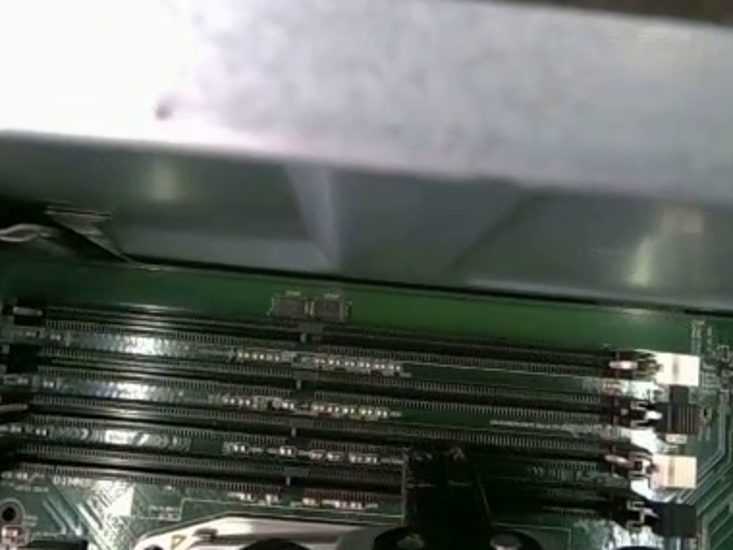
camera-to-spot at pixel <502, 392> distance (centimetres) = 17
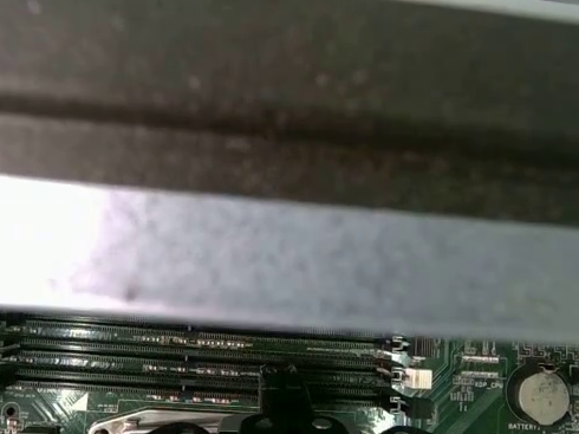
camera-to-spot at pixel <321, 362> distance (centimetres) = 17
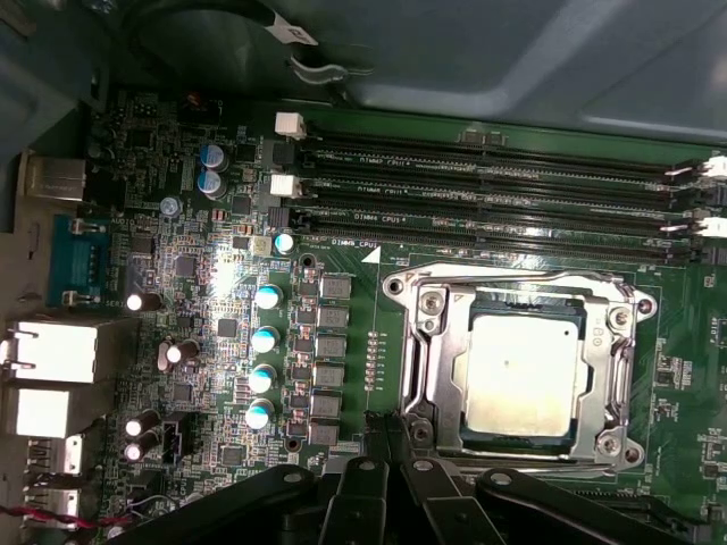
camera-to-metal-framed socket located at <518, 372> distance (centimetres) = 16
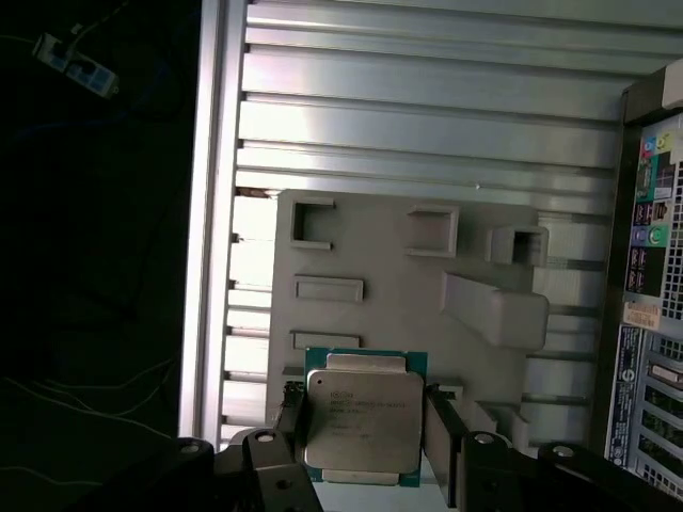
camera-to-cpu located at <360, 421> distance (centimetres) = 15
